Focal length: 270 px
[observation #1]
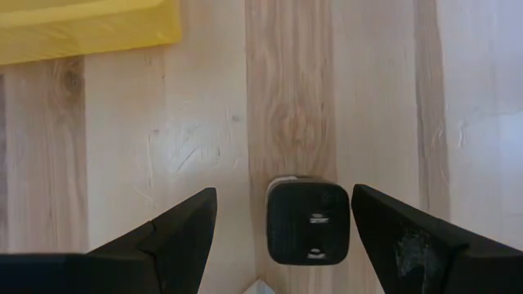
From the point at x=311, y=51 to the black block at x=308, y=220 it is 91 millimeters.
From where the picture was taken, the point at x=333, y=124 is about 144 millimeters away.
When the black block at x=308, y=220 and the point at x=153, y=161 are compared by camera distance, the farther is the point at x=153, y=161.
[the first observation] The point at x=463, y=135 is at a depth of 144 millimeters.
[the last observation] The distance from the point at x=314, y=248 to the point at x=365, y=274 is 58 millimeters.
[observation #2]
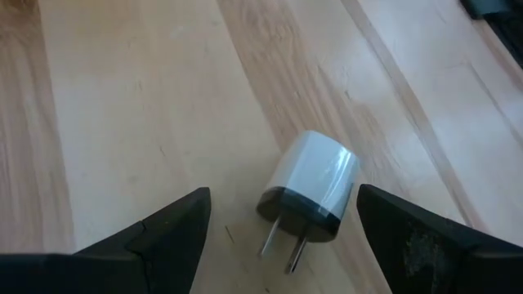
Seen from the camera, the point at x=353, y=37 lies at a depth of 177 millimeters.
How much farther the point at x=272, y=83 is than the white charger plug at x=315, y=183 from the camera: 48 millimeters.
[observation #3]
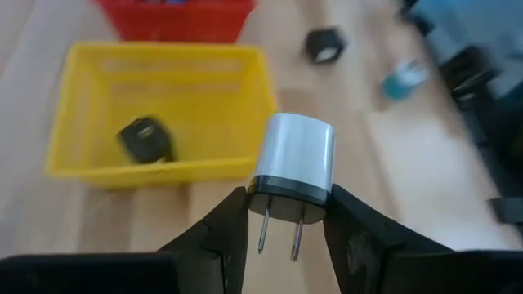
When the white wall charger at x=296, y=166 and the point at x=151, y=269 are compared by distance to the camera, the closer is the point at x=151, y=269.
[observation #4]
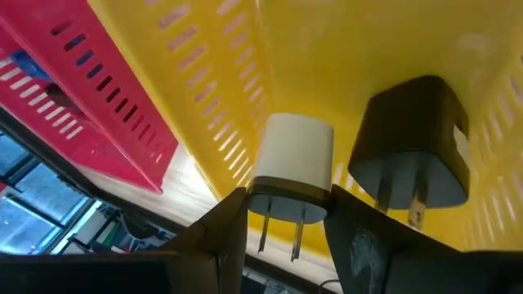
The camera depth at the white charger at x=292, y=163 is 89 millimeters.
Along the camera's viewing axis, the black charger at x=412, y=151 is 83 millimeters out.
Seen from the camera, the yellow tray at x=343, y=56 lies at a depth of 112 millimeters.
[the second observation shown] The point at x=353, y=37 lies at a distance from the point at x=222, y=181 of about 133 millimeters.
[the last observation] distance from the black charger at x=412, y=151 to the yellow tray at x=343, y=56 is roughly 51 millimeters
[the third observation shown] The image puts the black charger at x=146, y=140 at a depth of 192 millimeters.
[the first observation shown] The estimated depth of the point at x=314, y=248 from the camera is 106 millimeters.
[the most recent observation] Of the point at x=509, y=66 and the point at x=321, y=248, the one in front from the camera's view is the point at x=509, y=66.
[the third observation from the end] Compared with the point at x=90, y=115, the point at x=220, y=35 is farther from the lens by 34 millimeters.
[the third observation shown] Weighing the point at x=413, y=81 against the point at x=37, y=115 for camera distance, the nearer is the point at x=37, y=115.
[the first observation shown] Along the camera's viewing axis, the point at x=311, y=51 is 144 millimeters out.
